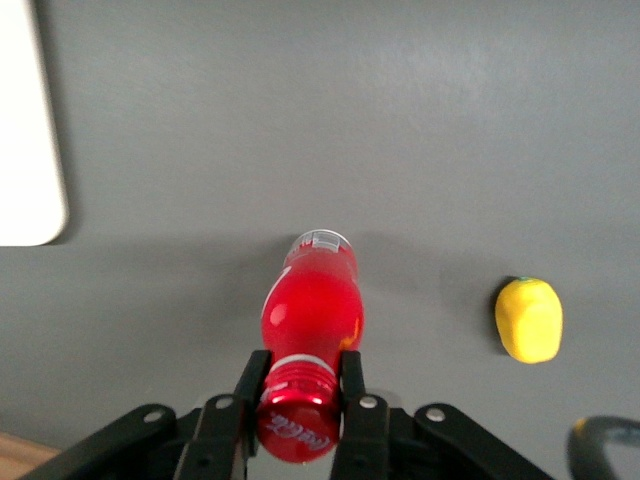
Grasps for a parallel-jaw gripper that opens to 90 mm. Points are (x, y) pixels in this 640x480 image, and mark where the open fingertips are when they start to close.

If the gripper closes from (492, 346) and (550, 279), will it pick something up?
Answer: Yes

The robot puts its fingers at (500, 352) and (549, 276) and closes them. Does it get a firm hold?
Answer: Yes

